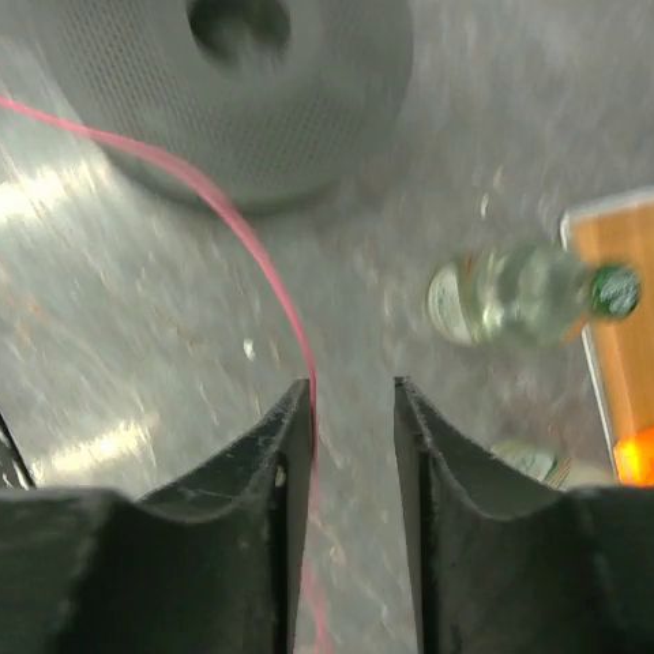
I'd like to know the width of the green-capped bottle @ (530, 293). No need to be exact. The span of the green-capped bottle @ (530, 293) from edge to edge is 5 centimeters.
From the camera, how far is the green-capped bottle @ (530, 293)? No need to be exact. In this image, the depth of the green-capped bottle @ (530, 293) is roughly 27 centimeters.
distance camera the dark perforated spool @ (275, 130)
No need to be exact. From where the picture was taken, the dark perforated spool @ (275, 130) is about 29 centimeters away.
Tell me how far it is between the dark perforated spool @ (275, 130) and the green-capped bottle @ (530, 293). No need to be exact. Between the dark perforated spool @ (275, 130) and the green-capped bottle @ (530, 293), the distance is 16 centimeters.
